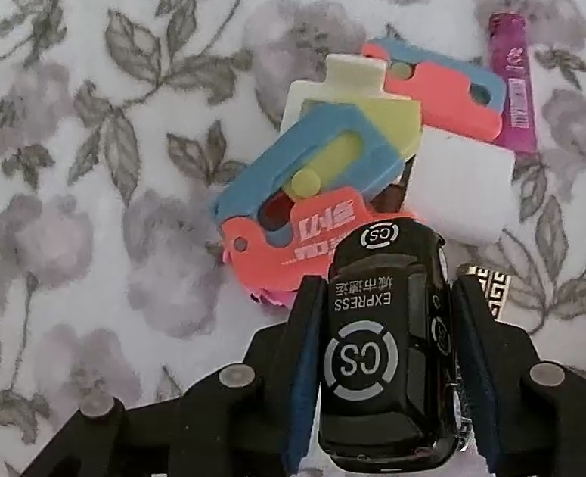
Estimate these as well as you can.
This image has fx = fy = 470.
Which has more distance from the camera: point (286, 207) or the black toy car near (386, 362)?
point (286, 207)
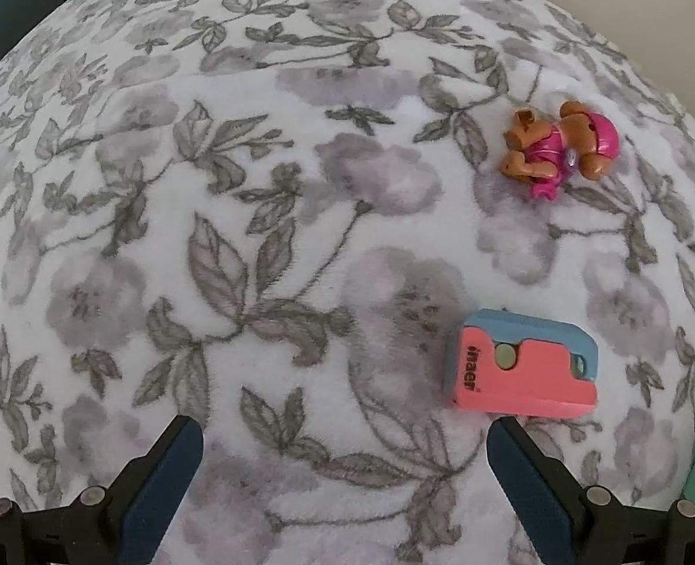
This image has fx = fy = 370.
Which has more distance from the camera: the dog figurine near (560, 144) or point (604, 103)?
point (604, 103)
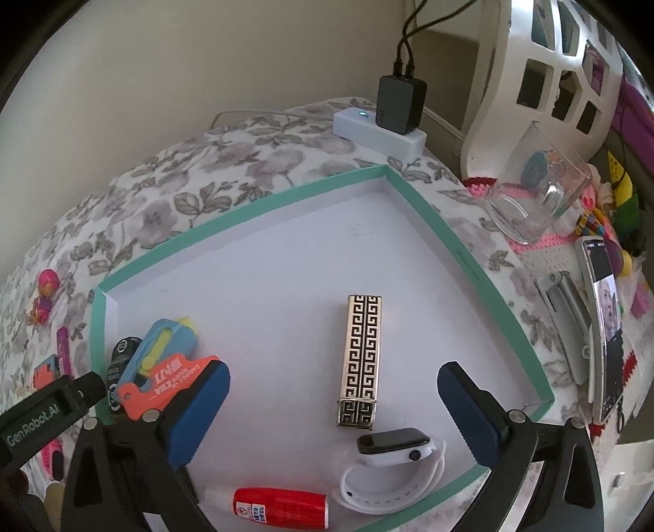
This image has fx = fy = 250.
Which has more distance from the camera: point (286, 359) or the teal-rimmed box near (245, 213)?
teal-rimmed box near (245, 213)
